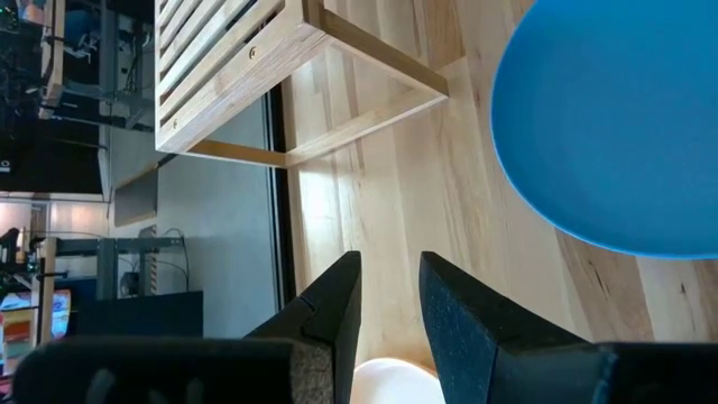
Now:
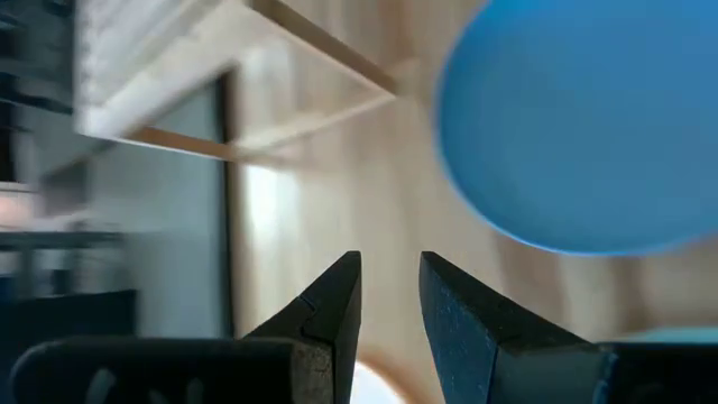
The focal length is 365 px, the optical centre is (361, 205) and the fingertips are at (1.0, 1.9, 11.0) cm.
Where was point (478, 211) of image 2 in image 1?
[538, 210]
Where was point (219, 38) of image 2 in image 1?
[274, 53]
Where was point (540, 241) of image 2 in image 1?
[607, 242]
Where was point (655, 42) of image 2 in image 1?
out of view
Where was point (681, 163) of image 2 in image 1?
out of view
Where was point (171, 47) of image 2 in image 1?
[230, 65]
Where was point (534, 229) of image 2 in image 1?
[602, 229]
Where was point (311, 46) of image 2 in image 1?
[363, 54]
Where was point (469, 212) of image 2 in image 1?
[530, 212]
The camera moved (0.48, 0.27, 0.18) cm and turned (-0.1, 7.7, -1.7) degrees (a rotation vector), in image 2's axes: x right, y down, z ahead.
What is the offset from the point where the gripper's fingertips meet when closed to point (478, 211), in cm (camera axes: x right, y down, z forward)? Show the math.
In image 1: (538, 210)
Lens distortion: small
Without the rotation = (538, 210) rotated by (0.1, -7.7, 1.7) degrees = (481, 213)
Parallax in x = 481 − 478 = 3 px, too small to triangulate
Estimated depth ≈ 25.2 cm
Right of the camera = (x − centre x) × depth ÷ focal length = (478 − 361) × 25.2 ÷ 365 = 8.1 cm
Down from the camera = (y − centre y) × depth ÷ focal length = (211 − 205) × 25.2 ÷ 365 = 0.4 cm
From the fingertips = (right, down, depth) − fingertips = (8.1, 0.4, 25.2) − (1.0, 1.9, 11.0) = (7.1, -1.5, 14.2) cm
Between the fingers? no
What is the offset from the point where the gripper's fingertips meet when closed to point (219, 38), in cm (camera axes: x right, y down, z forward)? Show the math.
In image 1: (274, 53)
Lens distortion: small
Without the rotation = (274, 53) rotated by (0.1, -7.7, 1.7) degrees = (225, 43)
Parallax in x = 225 − 219 = 6 px, too small to triangulate
Estimated depth ≈ 22.4 cm
Right of the camera = (x − centre x) × depth ÷ focal length = (219 − 361) × 22.4 ÷ 365 = -8.7 cm
Down from the camera = (y − centre y) × depth ÷ focal length = (38 − 205) × 22.4 ÷ 365 = -10.2 cm
From the fingertips = (right, down, depth) − fingertips = (-8.7, -10.2, 22.4) − (1.0, 1.9, 11.0) = (-9.7, -12.1, 11.4) cm
Between the fingers? no
